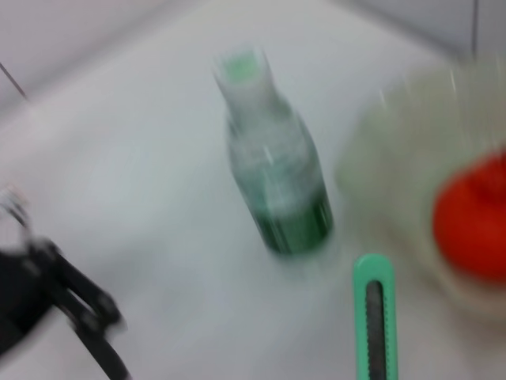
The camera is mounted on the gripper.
Not the length, the width: how wide is the bottle seen at <277, 183>? Measure in mm. Roughly is fine. Close to 56 mm.
What depth does the camera see the bottle seen at <277, 183> at? Measure in mm. Roughly is fine. Its depth is about 311 mm.
